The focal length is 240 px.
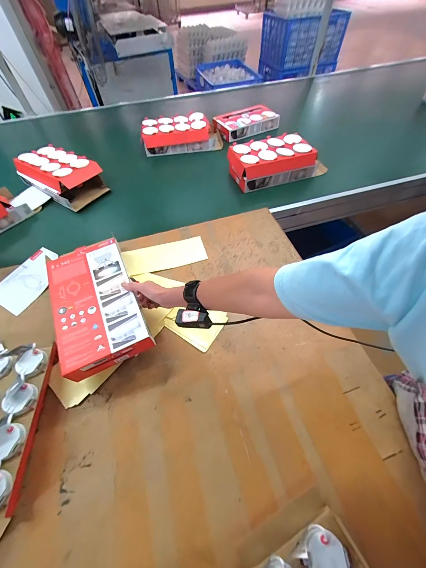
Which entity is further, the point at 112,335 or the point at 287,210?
the point at 287,210

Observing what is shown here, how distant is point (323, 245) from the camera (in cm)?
163.2

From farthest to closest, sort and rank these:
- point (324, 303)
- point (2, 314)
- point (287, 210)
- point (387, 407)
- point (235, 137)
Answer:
point (235, 137)
point (287, 210)
point (2, 314)
point (387, 407)
point (324, 303)

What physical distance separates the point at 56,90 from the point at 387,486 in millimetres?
3097

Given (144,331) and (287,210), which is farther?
(287,210)

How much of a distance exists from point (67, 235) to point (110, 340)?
67.8 cm

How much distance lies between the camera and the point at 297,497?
422 mm

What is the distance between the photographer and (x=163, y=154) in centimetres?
114.3

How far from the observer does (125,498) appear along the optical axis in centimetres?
43.8

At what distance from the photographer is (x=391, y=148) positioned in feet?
4.576

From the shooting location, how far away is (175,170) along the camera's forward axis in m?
1.225

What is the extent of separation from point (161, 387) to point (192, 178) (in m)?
1.045

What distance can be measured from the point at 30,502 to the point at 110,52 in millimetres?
2640

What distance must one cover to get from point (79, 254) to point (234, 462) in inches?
23.48

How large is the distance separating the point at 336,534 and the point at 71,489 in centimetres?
46.9

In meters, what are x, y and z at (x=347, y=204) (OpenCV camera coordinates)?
(0.559, -0.328, 0.989)

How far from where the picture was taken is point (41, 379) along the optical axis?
53.5cm

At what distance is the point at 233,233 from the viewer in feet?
2.592

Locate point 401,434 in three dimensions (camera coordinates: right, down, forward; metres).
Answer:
(0.370, 0.295, 0.468)

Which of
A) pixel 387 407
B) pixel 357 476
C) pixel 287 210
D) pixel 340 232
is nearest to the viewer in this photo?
pixel 357 476

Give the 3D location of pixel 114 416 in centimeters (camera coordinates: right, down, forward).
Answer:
(-21.1, 28.3, 50.9)

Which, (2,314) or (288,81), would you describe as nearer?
(2,314)

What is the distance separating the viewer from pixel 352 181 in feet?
4.512
